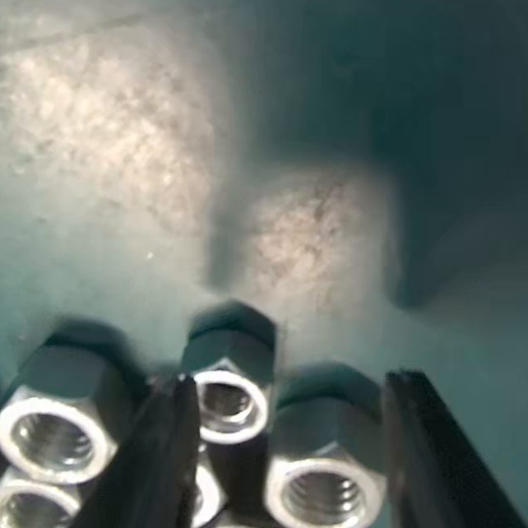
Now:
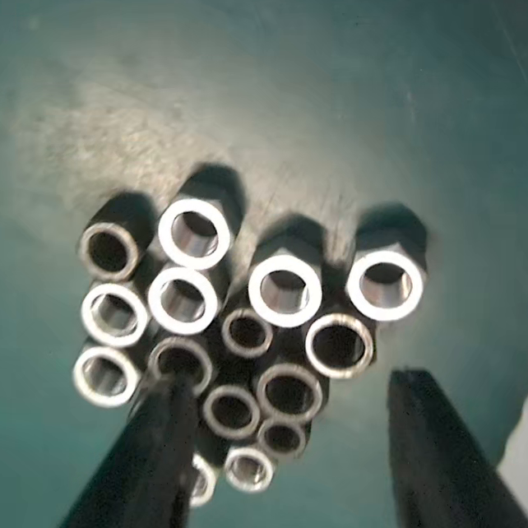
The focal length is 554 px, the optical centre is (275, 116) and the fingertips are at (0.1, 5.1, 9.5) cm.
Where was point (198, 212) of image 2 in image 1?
[56, 414]
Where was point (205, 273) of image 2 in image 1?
[69, 489]
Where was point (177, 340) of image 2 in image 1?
out of view
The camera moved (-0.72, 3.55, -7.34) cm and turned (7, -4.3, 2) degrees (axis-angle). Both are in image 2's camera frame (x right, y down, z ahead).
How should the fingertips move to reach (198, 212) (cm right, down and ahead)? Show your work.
Match in image 1: (56, 414)
Lens distortion: small
With the camera's turn undone = (56, 414) rotated by (-7, 4.3, -2) degrees = (100, 506)
Disparity in y = 506 - 212 = 294 px
Pixels from centre = 506 - 116 = 390 px
Depth = (focal length · move down - pixels from centre · move ahead) / disparity = (554 · 3.55 - 390 · (-7.34)) / 294 = (1966.7 - (-2862.6)) / 294 = 4829.3 / 294 = 16.4 cm
Right of the camera ≈ -2.3 cm
Down from the camera ≈ 2.6 cm
Offset = (right, down, depth) - fingertips = (-2.3, 2.6, 16.4) - (0.1, 5.1, 9.5) = (-2.4, -2.5, 6.9) cm
Between the fingers? no
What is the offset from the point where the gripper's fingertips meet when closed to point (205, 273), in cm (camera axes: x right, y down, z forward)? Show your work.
Match in image 1: (69, 489)
Lens distortion: small
With the camera's turn undone = (69, 489) rotated by (-7, 4.3, -2) degrees = (113, 592)
Disparity in y = 592 - 273 = 319 px
Pixels from centre = 592 - 116 = 476 px
Depth = (focal length · move down - pixels from centre · move ahead) / disparity = (554 · 3.55 - 476 · (-7.34)) / 319 = (1966.7 - (-3493.84)) / 319 = 5460.54 / 319 = 17.1 cm
Right of the camera ≈ -2.2 cm
Down from the camera ≈ 4.5 cm
Offset = (right, down, depth) - fingertips = (-2.2, 4.5, 17.1) - (0.1, 5.1, 9.5) = (-2.3, -0.6, 7.6) cm
Between the fingers? no
